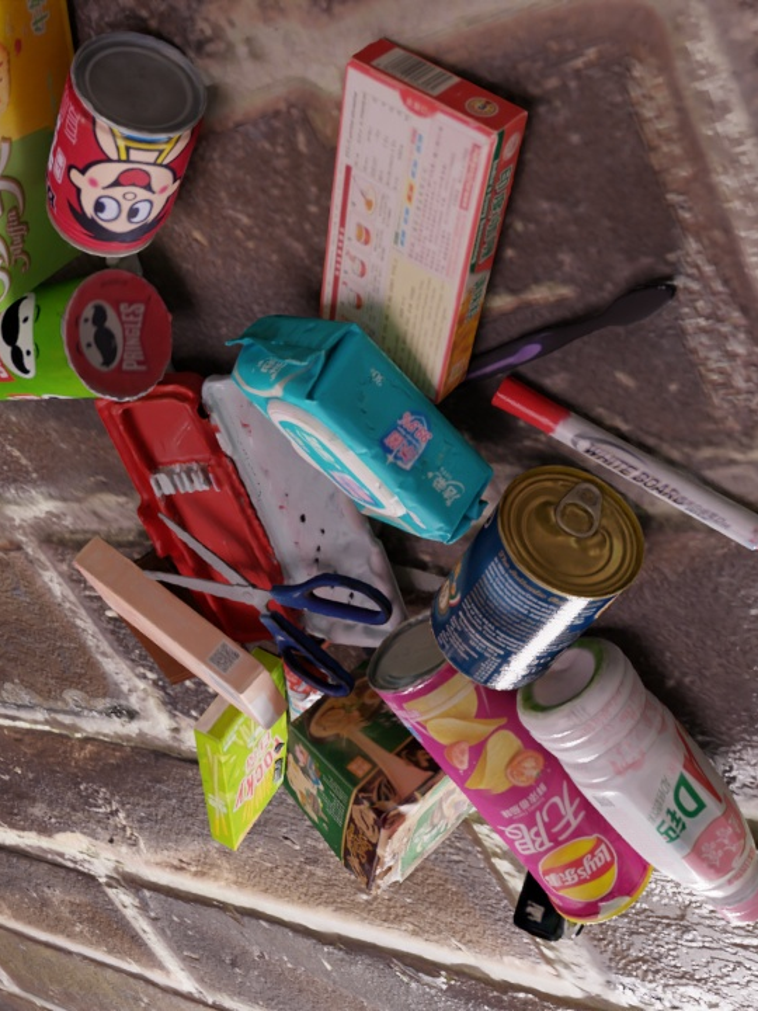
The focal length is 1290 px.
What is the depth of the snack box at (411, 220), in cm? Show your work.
Edges: (379, 39), (438, 400)
Actual size across the line of sight ~ 16.7 cm
Size in pixels = sqrt((438 - 379)**2 + (400 - 39)**2) = 366 px
Depth = focal length * actual size / size in pixels = 1290 * 16.7 / 366 = 58.9 cm
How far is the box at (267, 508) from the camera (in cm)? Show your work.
Edges: (156, 384), (376, 647)
Actual size across the line of sight ~ 20.7 cm
Size in pixels = sqrt((376 - 156)**2 + (647 - 384)**2) = 343 px
Depth = focal length * actual size / size in pixels = 1290 * 20.7 / 343 = 77.9 cm
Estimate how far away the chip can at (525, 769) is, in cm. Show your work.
Edges: (396, 630), (625, 909)
Actual size across the line of sight ~ 21.6 cm
Size in pixels = sqrt((625 - 396)**2 + (909 - 630)**2) = 361 px
Depth = focal length * actual size / size in pixels = 1290 * 21.6 / 361 = 77.2 cm
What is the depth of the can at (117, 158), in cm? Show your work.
Edges: (152, 36), (91, 253)
Actual size across the line of sight ~ 11.2 cm
Size in pixels = sqrt((152 - 91)**2 + (253 - 36)**2) = 225 px
Depth = focal length * actual size / size in pixels = 1290 * 11.2 / 225 = 64.2 cm
